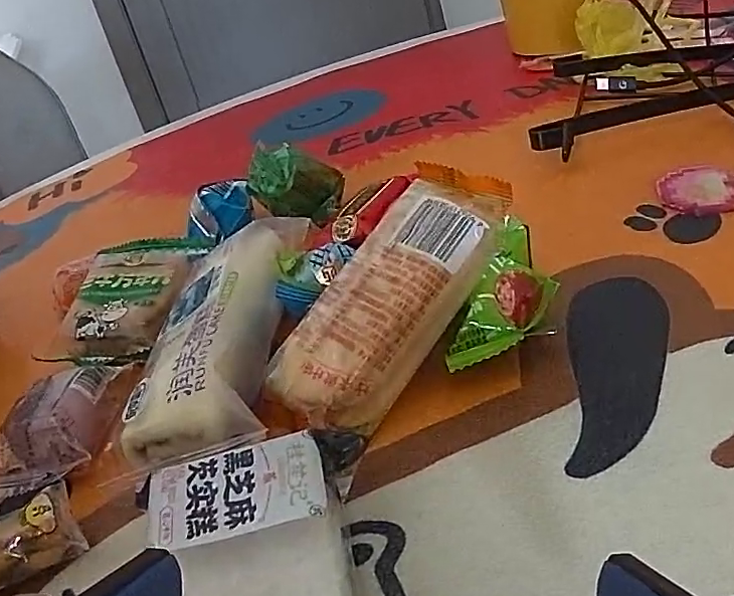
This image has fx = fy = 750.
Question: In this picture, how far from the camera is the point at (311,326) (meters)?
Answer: Looks like 0.23m.

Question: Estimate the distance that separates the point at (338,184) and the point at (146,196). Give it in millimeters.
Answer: Close to 177mm.

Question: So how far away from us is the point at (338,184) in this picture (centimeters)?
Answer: The depth is 36cm.

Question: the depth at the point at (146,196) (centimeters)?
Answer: Close to 47cm.

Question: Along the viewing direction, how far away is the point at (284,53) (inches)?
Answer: Roughly 77in.

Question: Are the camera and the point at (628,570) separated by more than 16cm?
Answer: No.

